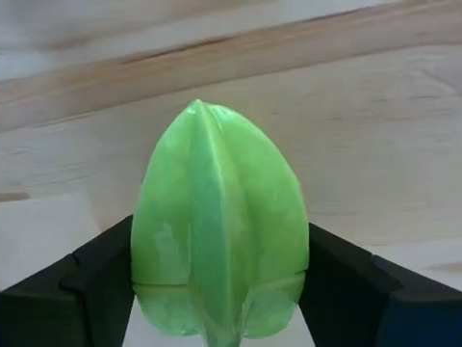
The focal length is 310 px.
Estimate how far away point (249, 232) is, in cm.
7.9
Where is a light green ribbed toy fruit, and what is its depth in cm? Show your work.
Location: (219, 231)
Edge pixels: (137, 204), (307, 252)
Apparent span = √((307 - 137)² + (252 - 204)²) = 177 px
Real span ≈ 4.7 cm
Distance from the camera = focal length · real span / apparent span = 310 · 4.7 / 177 = 8.2 cm
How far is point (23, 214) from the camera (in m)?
0.124
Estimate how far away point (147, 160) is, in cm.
10.6
